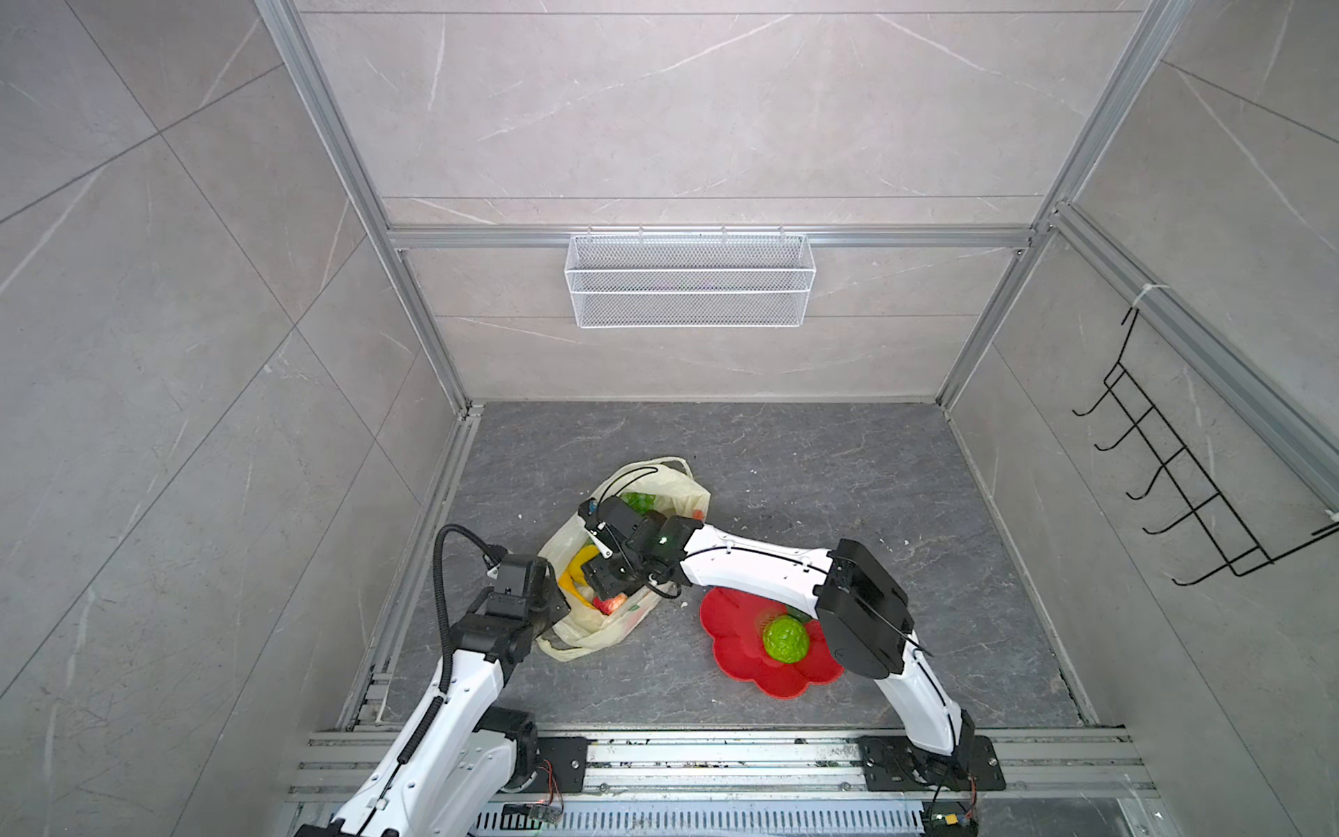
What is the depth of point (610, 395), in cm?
126.2
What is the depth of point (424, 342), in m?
1.094
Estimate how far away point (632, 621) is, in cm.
83.8
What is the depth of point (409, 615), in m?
0.911
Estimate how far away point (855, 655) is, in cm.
53.0
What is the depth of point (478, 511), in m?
1.038
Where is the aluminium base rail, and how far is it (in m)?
(614, 782), 0.741 m
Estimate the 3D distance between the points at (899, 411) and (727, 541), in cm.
79.4
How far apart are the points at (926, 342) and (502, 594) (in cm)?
101.6
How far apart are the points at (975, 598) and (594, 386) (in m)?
0.917
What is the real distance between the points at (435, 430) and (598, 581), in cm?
64.5
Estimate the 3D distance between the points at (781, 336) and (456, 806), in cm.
96.8
